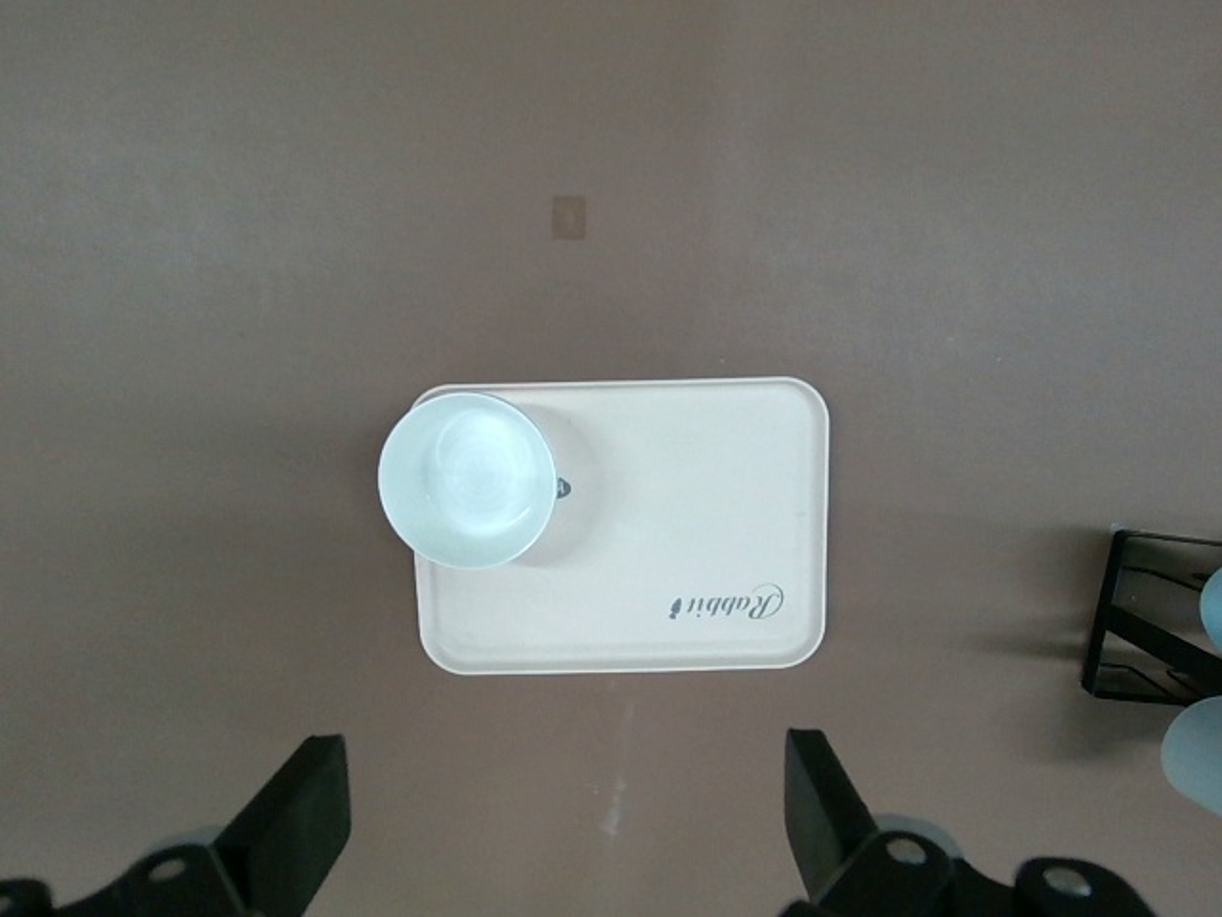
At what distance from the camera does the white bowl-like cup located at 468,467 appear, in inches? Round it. Looks like 21 in.
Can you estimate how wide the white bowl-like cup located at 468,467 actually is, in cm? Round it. Roughly 12 cm.
